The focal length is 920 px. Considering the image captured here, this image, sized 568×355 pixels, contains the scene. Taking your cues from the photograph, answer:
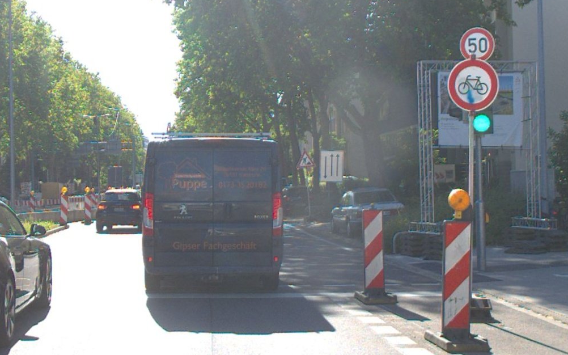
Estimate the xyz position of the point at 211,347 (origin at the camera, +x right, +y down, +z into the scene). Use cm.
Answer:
(-67, 151, 846)

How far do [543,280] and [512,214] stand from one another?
8574 millimetres

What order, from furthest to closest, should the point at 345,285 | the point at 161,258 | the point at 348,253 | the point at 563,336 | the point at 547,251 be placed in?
the point at 348,253 > the point at 547,251 > the point at 345,285 > the point at 161,258 > the point at 563,336

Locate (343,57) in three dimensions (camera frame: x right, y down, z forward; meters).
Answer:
(2.55, -4.98, 40.14)

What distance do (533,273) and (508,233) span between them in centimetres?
631

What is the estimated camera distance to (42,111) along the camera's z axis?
238 feet

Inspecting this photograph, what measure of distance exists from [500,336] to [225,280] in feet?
14.0

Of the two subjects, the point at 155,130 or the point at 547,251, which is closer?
the point at 155,130

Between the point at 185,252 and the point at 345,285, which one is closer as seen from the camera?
the point at 185,252

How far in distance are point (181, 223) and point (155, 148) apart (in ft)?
3.45

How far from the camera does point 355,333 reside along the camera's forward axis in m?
9.59

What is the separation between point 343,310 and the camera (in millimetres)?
11344

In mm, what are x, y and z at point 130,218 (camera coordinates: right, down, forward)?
(-5265, 1337, 31055)

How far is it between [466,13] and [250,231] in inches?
964

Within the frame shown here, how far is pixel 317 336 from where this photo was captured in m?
9.45

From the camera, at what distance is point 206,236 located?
41.3ft

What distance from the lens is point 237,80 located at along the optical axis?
36.0 metres

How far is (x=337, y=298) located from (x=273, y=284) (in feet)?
3.72

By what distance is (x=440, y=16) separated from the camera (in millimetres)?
34161

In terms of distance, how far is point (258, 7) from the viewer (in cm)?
3296

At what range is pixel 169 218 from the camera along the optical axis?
491 inches

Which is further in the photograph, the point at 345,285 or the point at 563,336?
the point at 345,285

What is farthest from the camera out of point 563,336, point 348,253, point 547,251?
point 348,253
